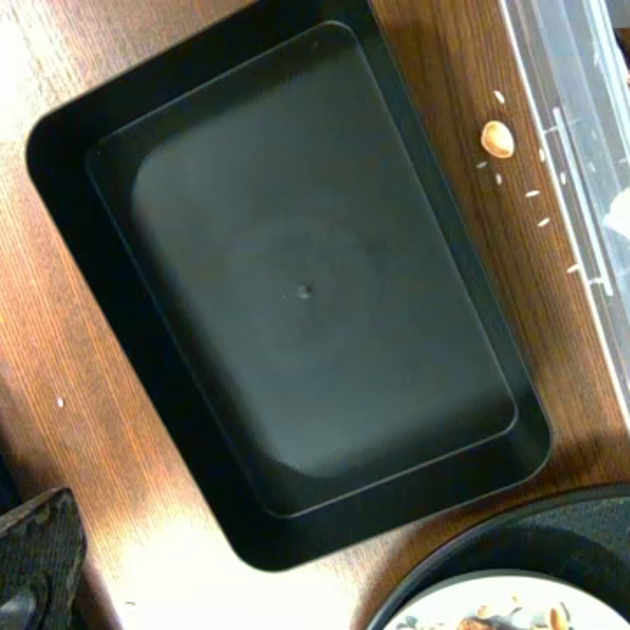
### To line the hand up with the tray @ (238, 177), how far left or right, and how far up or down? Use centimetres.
The move is 6.8 cm left and 0.3 cm up.

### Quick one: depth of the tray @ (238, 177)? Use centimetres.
Its depth is about 31.4 cm.

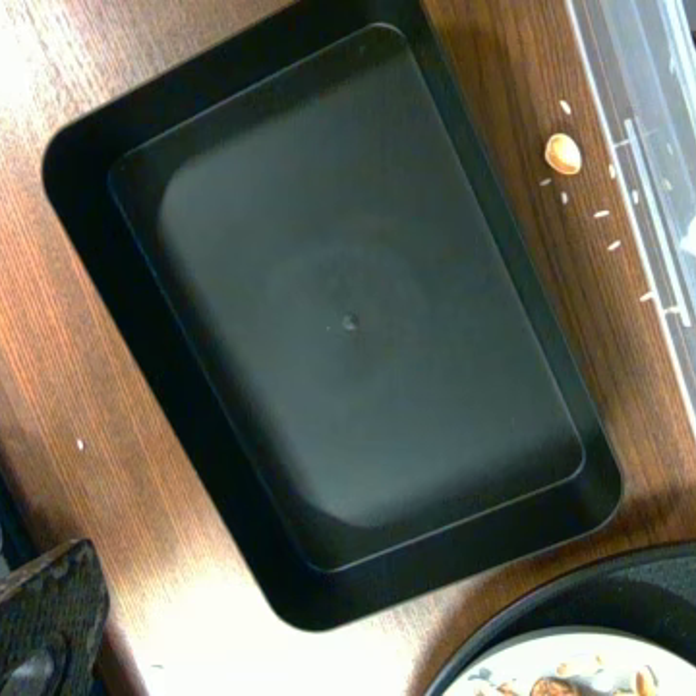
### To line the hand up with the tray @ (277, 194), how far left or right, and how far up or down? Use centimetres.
The move is 6.8 cm left and 0.4 cm up.

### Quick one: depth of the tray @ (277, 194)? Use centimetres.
Its depth is about 31.4 cm.

